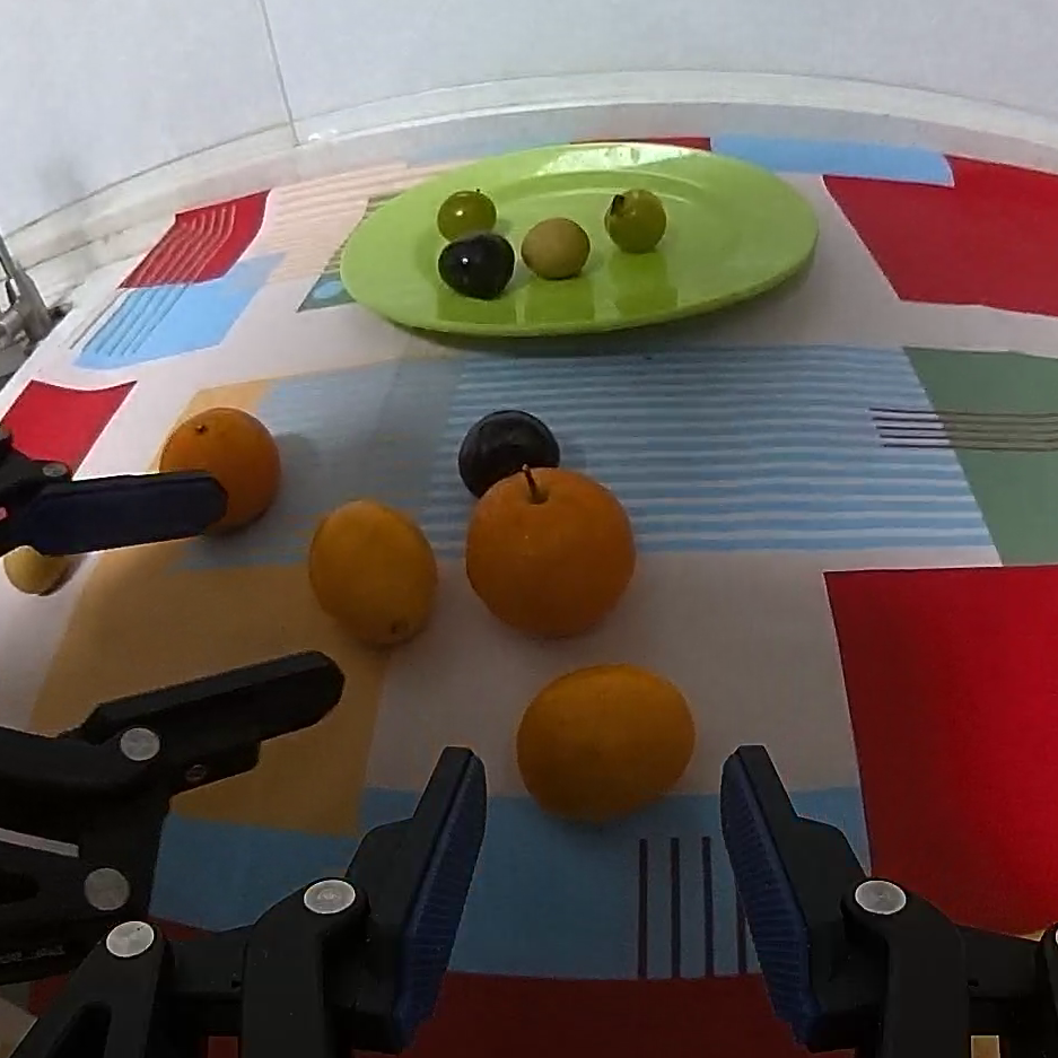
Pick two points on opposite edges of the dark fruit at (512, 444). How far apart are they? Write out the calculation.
Real size: about 2.8 cm
Edge pixels: (457, 465), (550, 430)
Size in pixels = sqrt((550 - 457)^2 + (465 - 430)^2) = 99 px
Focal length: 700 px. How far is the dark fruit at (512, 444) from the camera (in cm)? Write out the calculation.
Distance = focal length * real size / size in pixels = 700 * 2.8 / 99 = 19.8 cm
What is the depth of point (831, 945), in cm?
7.1
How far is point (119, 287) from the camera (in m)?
0.334
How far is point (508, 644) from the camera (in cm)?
17.0
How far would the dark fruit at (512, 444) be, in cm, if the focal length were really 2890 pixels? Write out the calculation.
Distance = focal length * real size / size in pixels = 2890 * 2.8 / 99 = 81.7 cm
